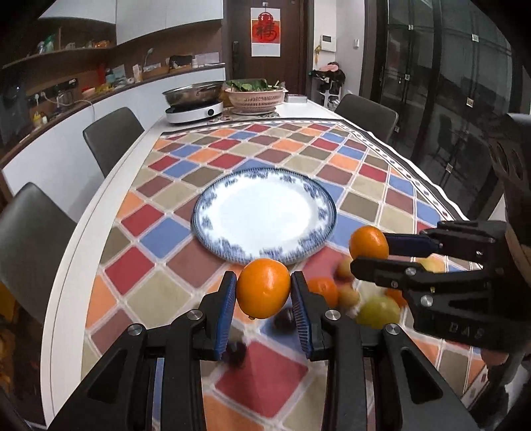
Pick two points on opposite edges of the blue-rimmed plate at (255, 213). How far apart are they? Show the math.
True size ≈ 21.3 cm
Opposite edges: (192, 216), (336, 216)
Size in pixels = 336 − 192 = 144 px
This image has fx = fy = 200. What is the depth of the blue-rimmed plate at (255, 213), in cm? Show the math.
Depth = focal length × true size ÷ size in pixels = 200 × 21.3 ÷ 144 = 29.6 cm
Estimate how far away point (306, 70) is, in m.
1.773
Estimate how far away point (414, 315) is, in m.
0.078
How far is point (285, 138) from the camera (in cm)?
53.6
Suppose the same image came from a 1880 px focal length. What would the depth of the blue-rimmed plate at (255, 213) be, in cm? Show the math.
Depth = focal length × true size ÷ size in pixels = 1880 × 21.3 ÷ 144 = 278.1 cm
